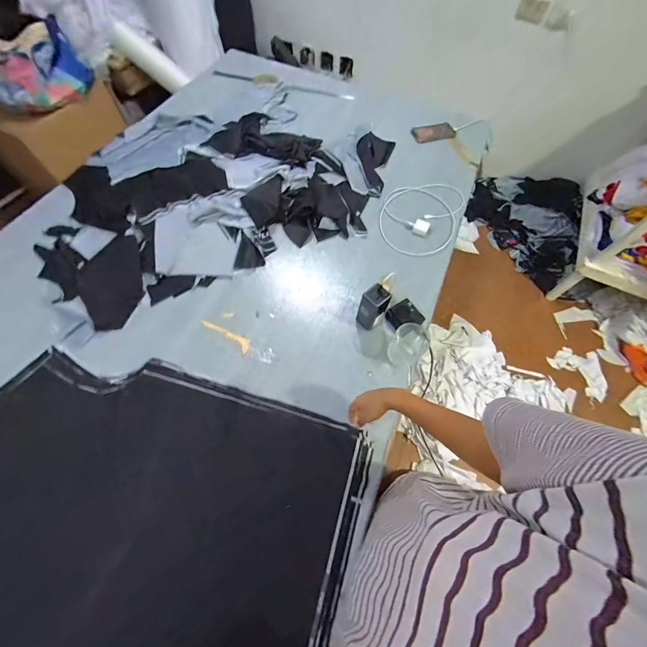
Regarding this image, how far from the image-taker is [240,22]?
1.86 meters

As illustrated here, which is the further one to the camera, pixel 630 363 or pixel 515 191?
pixel 515 191

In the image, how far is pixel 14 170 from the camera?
1.63m

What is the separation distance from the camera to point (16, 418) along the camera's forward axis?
2.215ft

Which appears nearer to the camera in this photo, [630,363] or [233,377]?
[233,377]

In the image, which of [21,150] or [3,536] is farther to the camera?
[21,150]

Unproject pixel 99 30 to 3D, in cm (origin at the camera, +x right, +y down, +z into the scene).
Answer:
(-114.4, -149.8, 154.9)

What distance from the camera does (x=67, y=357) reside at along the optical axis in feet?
2.40

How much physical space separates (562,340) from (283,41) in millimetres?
2434

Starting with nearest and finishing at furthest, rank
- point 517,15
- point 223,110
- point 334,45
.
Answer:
point 223,110, point 517,15, point 334,45

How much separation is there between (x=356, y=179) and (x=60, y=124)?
1623mm

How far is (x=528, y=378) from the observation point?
1509 millimetres

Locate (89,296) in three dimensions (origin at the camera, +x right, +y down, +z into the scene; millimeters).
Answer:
(-607, -69, 784)

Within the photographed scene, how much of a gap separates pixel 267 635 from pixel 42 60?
7.137 feet

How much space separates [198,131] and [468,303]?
4.992 feet

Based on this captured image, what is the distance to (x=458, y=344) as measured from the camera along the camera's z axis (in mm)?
1560

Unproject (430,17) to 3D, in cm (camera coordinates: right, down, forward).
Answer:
(55.0, -157.4, 155.9)

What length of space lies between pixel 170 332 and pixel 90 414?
0.789ft

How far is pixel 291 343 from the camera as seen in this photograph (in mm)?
770

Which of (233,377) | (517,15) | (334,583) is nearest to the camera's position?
(334,583)

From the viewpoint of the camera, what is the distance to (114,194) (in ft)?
2.98

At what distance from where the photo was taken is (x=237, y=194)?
37.29 inches

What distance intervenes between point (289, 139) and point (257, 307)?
662 millimetres
